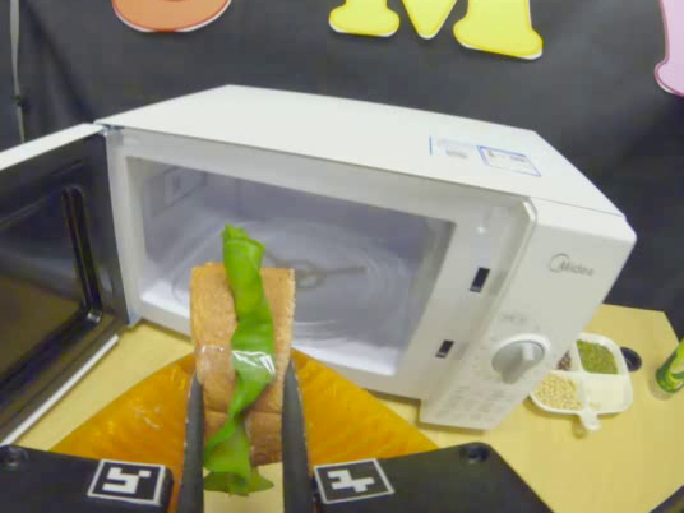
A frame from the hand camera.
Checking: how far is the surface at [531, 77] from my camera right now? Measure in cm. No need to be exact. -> 53 cm
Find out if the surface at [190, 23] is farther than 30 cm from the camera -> yes
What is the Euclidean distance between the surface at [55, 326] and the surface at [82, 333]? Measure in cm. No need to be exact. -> 4 cm
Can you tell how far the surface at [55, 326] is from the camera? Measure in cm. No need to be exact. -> 31 cm
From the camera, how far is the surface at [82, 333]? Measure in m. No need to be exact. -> 0.35 m
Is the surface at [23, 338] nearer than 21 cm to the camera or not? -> no
